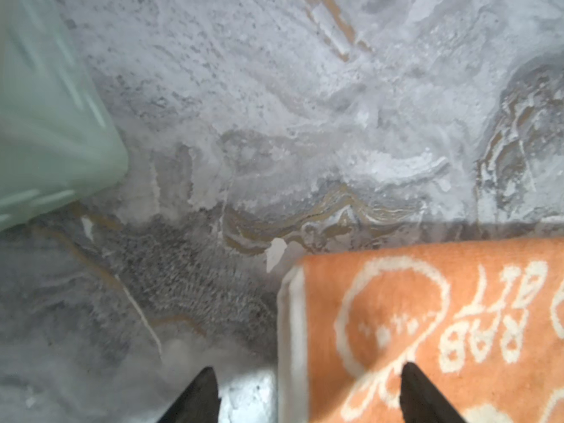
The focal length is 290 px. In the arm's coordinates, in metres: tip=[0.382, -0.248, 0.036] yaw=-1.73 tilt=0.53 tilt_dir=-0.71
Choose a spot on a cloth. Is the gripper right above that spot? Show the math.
Cloth: pixel (537, 380)
Going straight down, the gripper lands at: (297, 366)
Error right in the image ≈ 0.129 m
Error up in the image ≈ -0.028 m
Image right, in the arm's axes = (cos(yaw), sin(yaw)) = (cos(-1.73), sin(-1.73)) = (-0.159, -0.987)
Image up, in the arm's axes = (-sin(yaw), cos(yaw)) = (0.987, -0.159)
Move = error right × image right + error up × image up = 0.129 × (-0.159, -0.987) + (-0.028) × (0.987, -0.159) = (-0.048, -0.123) m
Goal = tip + move = (0.382, -0.248) + (-0.048, -0.123) = (0.334, -0.371) m
Length of the move = √((-0.048)² + (-0.123)²) = 0.132 m
Lined up (within 0.02 m)? 0.132 ≥ 0.02, so no
